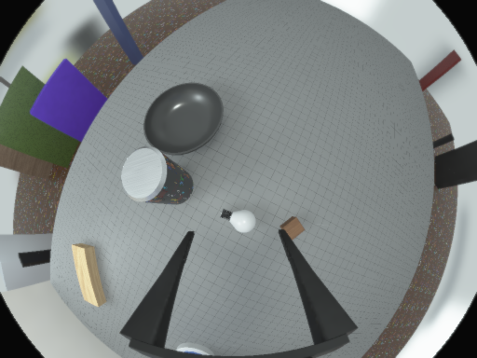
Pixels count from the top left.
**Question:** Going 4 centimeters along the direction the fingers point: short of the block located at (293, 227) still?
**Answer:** Yes.

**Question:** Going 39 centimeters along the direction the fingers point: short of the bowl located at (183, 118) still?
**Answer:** No.

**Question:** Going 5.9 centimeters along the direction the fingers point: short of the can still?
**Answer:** No.

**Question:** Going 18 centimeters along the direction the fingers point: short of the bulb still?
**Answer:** No.

